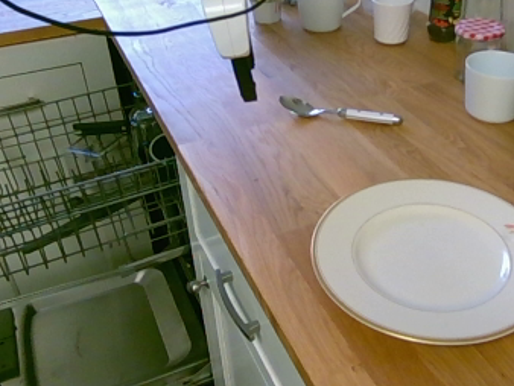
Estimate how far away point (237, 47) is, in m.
0.691
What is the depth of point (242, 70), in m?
0.760
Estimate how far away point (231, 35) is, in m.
0.681
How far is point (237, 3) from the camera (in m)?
0.667
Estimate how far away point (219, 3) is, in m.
0.666
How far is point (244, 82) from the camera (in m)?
0.776
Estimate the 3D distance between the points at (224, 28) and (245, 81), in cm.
11.0
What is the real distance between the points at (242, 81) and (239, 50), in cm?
8.5
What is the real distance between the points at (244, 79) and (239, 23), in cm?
11.1
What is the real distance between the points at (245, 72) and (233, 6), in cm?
11.3
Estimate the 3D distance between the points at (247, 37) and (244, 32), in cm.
0.7
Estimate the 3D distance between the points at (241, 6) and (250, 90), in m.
0.145
